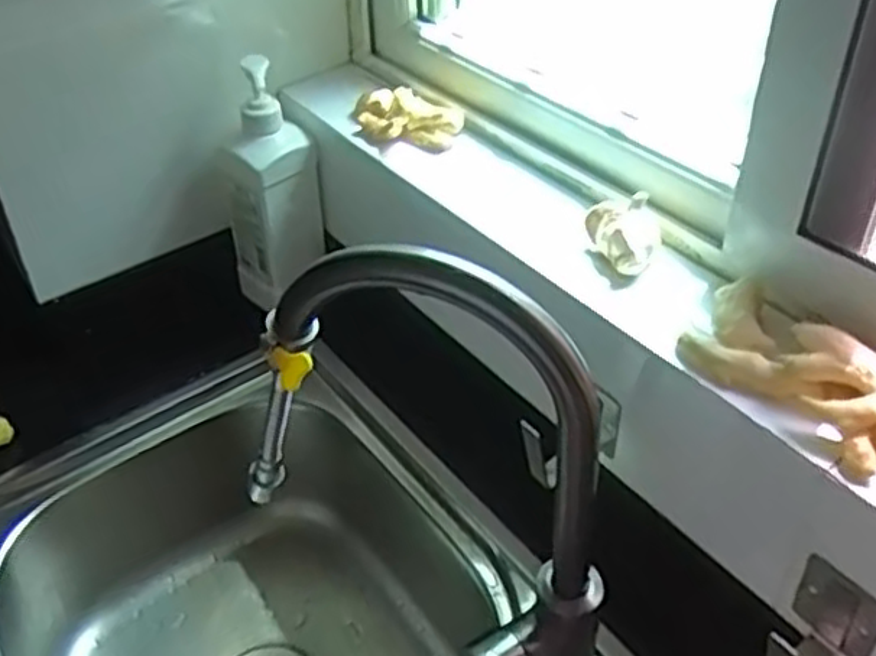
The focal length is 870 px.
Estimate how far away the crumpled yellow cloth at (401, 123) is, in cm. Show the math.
Edge pixels: (353, 109), (464, 126)
Actual size ≈ 10.6 cm
Size in pixels = √((464 - 353)² + (126 - 109)²) = 112 px
Depth = focal length · actual size / size in pixels = 870 · 10.6 / 112 = 82.3 cm
